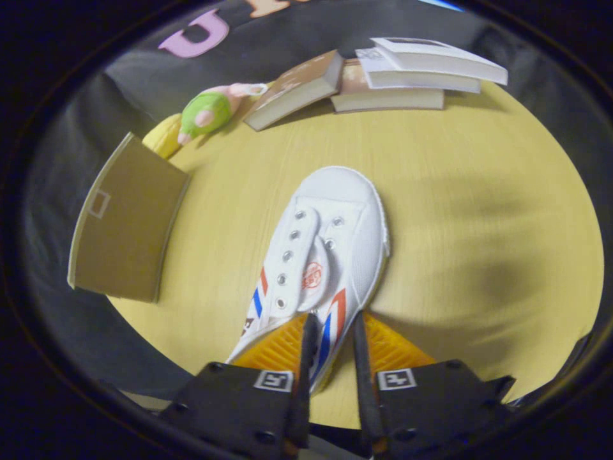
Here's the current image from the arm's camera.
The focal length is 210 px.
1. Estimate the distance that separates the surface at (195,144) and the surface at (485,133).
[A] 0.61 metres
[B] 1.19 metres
[A] 0.61 metres
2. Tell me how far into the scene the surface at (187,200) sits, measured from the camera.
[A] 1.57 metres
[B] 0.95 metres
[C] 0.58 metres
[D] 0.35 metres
[D] 0.35 metres
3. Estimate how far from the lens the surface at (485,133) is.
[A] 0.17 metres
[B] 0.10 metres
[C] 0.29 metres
[A] 0.17 metres
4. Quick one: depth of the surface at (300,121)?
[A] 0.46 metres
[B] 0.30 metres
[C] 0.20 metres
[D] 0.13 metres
[B] 0.30 metres
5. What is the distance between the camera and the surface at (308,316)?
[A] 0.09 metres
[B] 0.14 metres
[B] 0.14 metres
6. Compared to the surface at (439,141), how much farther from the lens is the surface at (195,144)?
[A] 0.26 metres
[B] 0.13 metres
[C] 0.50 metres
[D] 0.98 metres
[A] 0.26 metres
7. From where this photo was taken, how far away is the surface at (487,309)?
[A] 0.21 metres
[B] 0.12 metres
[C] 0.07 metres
[B] 0.12 metres
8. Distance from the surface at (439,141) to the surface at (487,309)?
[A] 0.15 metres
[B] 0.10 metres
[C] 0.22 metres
[C] 0.22 metres
